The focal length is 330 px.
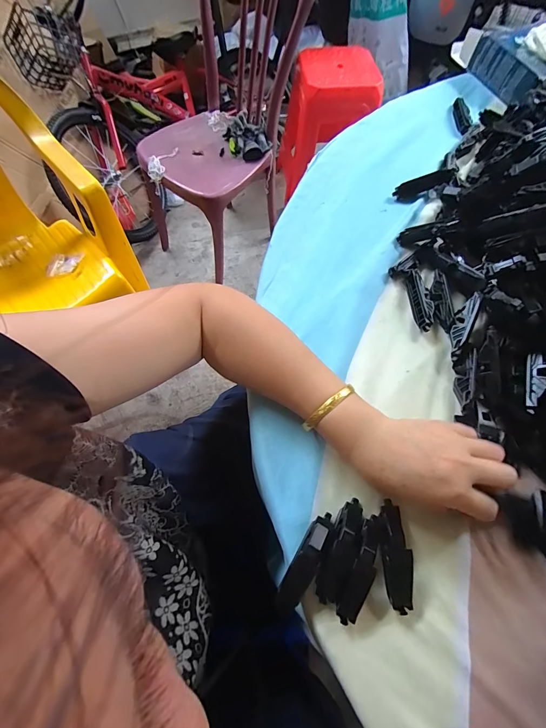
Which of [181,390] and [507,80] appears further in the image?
[181,390]

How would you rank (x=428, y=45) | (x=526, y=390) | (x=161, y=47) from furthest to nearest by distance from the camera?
(x=428, y=45) > (x=161, y=47) > (x=526, y=390)

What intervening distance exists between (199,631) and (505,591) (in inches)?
10.64

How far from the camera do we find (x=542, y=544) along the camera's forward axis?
0.938ft

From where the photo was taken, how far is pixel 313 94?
1.253m

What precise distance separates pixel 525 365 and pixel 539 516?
0.456 ft

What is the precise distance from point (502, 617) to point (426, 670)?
75mm

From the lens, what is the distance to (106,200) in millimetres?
873

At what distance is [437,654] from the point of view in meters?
0.255

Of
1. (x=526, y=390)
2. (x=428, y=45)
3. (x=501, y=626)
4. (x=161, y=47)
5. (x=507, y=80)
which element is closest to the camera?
(x=501, y=626)

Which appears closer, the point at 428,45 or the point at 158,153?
the point at 158,153

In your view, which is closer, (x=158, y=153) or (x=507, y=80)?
(x=507, y=80)

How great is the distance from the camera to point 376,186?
477mm

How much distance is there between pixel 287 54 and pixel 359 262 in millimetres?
919

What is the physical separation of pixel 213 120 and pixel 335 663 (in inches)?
60.15

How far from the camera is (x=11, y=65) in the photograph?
4.279 ft

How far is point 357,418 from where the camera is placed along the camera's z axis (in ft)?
0.914

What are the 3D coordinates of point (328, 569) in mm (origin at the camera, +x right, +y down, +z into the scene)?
(44, 165, 268)

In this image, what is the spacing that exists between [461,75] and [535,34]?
0.104 metres

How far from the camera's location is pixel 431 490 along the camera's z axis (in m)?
0.249

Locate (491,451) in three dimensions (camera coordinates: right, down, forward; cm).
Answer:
(17.1, 6.9, 26.3)

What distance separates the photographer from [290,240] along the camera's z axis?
0.436 metres

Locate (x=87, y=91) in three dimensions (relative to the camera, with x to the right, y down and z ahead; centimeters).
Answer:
(-78.9, -115.7, 142.2)
